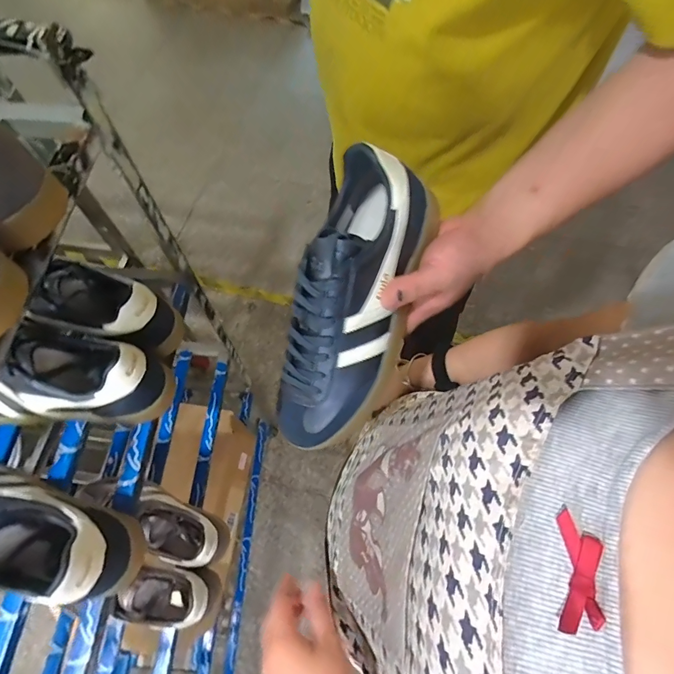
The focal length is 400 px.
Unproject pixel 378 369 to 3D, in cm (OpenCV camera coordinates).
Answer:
(3.7, 3.0, 35.9)

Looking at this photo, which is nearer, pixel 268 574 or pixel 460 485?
pixel 460 485

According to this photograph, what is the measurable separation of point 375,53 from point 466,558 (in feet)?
1.605

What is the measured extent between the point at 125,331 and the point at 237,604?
961 mm

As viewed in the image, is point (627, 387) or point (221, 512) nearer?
point (627, 387)

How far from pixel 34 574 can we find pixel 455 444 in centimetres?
41.6

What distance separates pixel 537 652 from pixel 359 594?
193 mm

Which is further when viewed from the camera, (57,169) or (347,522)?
(347,522)

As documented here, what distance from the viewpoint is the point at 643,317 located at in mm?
241

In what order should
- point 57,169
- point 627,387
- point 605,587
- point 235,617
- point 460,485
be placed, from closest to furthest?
point 605,587
point 627,387
point 460,485
point 57,169
point 235,617

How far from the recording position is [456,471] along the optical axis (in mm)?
231

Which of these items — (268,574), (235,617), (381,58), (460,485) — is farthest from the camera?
(268,574)

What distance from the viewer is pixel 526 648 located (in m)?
0.168

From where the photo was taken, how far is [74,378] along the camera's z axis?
0.454m

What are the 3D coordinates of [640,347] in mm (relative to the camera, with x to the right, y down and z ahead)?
(155, 5, 203)

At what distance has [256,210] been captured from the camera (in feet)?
6.167

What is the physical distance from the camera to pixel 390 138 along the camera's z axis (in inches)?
21.26

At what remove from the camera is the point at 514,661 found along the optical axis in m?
0.169

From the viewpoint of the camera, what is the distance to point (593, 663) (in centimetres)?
15.4

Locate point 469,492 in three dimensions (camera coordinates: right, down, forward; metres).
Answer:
(0.072, 0.084, 0.215)

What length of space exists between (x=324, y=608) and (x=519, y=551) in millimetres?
221

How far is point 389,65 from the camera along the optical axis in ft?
1.425

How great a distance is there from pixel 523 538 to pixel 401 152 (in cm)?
52.3
